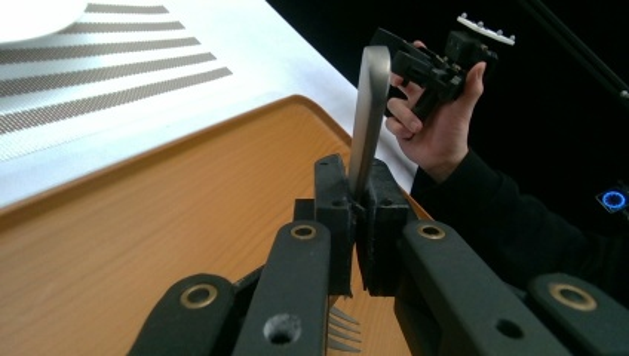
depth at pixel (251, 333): 4.8 centimetres
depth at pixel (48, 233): 14.3 centimetres
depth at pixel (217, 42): 36.4 centimetres
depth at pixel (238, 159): 25.4 centimetres
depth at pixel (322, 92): 47.0 centimetres
